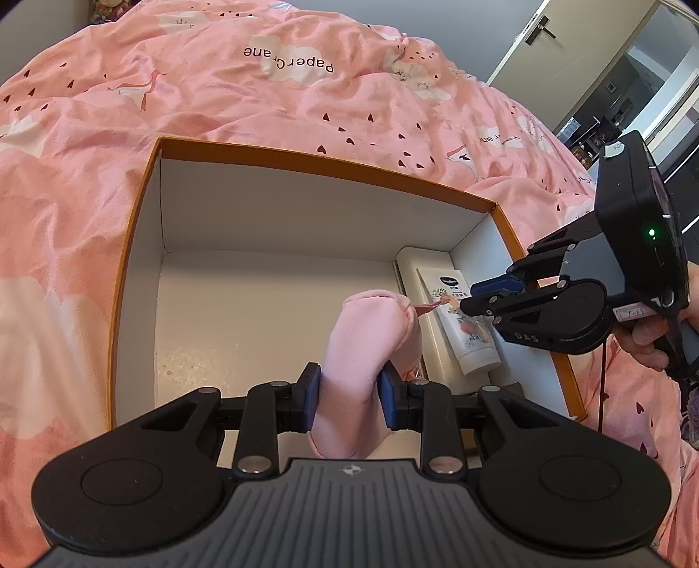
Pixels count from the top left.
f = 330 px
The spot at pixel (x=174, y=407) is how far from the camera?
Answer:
0.079 m
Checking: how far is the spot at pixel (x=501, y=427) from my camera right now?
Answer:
0.070 m
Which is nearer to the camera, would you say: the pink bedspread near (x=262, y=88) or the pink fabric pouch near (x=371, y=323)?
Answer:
the pink fabric pouch
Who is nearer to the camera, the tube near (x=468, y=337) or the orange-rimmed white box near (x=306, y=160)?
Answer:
the orange-rimmed white box
